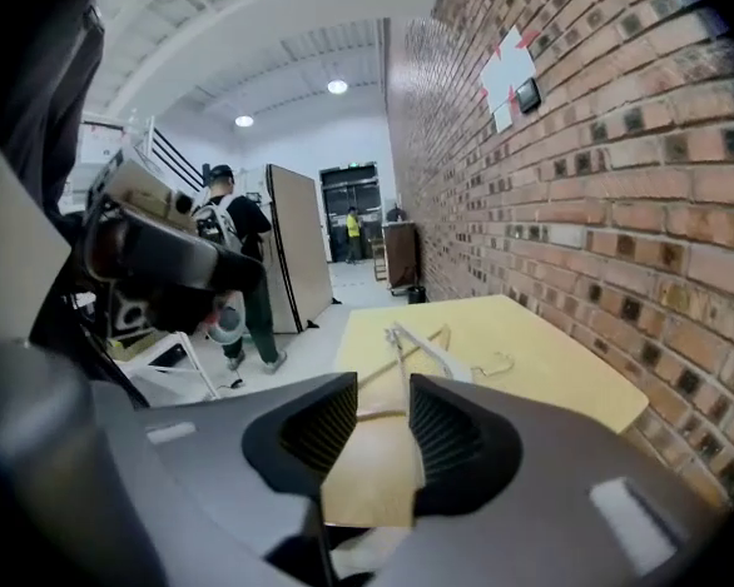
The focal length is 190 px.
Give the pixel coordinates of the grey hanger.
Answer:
(429, 352)

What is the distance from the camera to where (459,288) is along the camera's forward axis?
1192 mm

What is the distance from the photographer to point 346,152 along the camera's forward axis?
4170 millimetres

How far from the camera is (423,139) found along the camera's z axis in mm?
1416

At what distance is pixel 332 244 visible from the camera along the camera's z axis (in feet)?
16.70

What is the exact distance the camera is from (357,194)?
15.035 ft

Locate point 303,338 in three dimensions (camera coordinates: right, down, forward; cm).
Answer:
(-66.2, 47.3, 194.2)

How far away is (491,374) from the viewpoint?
1.022 ft

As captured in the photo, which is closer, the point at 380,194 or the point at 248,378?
the point at 248,378

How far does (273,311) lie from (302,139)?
482.1 cm

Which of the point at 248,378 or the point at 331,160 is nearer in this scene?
the point at 248,378

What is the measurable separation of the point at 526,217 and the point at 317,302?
87.66 inches

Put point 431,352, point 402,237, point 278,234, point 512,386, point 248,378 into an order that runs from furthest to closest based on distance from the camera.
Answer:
1. point 402,237
2. point 278,234
3. point 248,378
4. point 431,352
5. point 512,386

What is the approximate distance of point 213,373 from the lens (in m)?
1.44

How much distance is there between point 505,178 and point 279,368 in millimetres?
1899

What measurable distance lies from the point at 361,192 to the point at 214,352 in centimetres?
455.0

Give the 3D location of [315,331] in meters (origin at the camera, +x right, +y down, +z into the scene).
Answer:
(-0.574, 0.416, 2.070)

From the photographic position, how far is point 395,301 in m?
2.58
